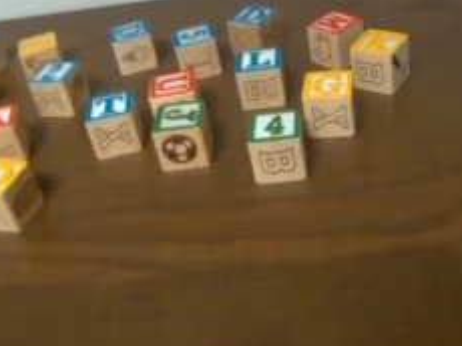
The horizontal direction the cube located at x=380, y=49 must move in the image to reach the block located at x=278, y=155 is left.
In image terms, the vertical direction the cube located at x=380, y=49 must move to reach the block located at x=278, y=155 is down.
